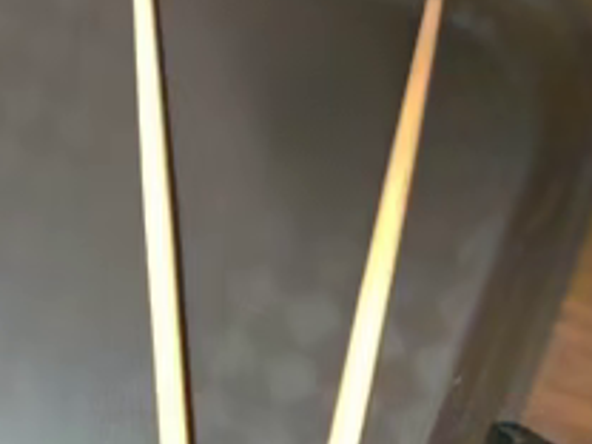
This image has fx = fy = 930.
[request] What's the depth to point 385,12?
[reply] 0.27 m
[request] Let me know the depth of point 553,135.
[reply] 0.27 m
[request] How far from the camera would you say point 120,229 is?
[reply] 0.26 m
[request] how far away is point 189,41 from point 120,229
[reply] 0.06 m
